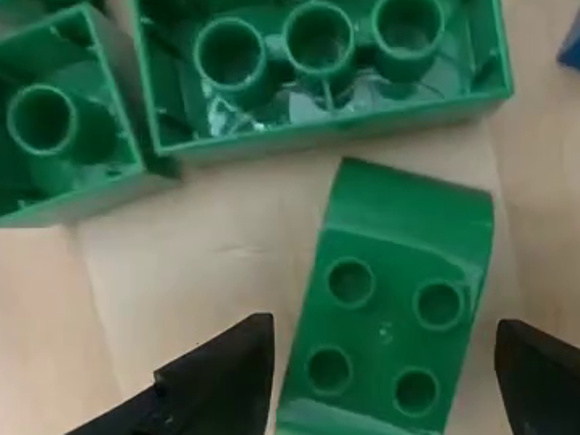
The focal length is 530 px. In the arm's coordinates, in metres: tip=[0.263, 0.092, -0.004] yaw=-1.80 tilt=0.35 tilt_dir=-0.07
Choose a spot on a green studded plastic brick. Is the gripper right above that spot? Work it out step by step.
Green studded plastic brick: pixel (403, 249)
Going straight down, the gripper lands at: (393, 343)
Gap right in the picture: about 0.002 m
Gap up in the picture: about 0.019 m
Picture right, in the arm's axes = (cos(yaw), sin(yaw)) = (cos(-1.80), sin(-1.80)) = (-0.227, -0.974)
Picture up, in the arm's axes = (-sin(yaw), cos(yaw)) = (0.974, -0.227)
Move = gap right * picture right + gap up * picture up = 0.002 * (-0.227, -0.974) + 0.019 * (0.974, -0.227) = (0.018, -0.006) m
Target = tip + move = (0.263, 0.092) + (0.018, -0.006) = (0.281, 0.086) m
Length of the move = sqrt(0.018^2 + (-0.006)^2) = 0.019 m
Lined up (within 0.02 m)? 0.019 < 0.02, so yes
